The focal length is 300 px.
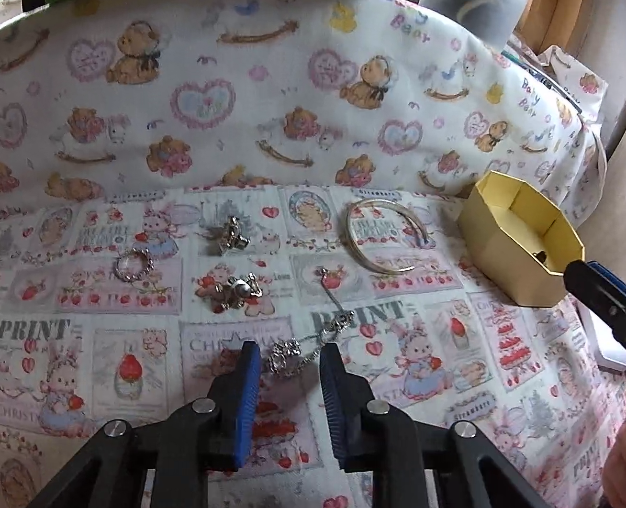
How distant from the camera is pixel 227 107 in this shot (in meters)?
0.15

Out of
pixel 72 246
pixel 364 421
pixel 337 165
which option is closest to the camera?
pixel 364 421

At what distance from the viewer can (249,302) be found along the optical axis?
14.0cm

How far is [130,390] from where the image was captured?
0.314 feet

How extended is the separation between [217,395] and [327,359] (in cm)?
4.2

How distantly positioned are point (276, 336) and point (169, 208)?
0.10 metres

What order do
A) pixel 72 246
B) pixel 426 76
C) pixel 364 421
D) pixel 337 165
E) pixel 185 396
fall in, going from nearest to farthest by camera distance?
pixel 364 421 < pixel 185 396 < pixel 72 246 < pixel 426 76 < pixel 337 165

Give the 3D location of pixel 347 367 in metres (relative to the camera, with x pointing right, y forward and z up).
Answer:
(0.017, 0.130, -0.052)

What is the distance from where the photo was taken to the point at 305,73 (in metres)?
0.14

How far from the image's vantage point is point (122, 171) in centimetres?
15.3

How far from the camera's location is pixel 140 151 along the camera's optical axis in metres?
0.15

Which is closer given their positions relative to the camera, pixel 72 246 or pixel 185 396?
pixel 185 396

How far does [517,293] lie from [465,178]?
0.12 m

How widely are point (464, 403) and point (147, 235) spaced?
0.20 m

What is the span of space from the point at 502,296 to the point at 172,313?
0.709ft

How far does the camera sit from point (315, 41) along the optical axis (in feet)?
0.41

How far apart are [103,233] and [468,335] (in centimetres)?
22.6

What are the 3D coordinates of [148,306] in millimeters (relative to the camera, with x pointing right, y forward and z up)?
(-78, 122, -24)

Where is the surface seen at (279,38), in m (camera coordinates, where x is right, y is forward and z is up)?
(-0.014, 0.121, 0.112)

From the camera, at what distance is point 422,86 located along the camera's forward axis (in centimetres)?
16.1

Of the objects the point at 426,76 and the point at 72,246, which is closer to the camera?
the point at 72,246

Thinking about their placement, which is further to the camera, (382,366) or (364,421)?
(382,366)

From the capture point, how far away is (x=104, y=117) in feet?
0.40
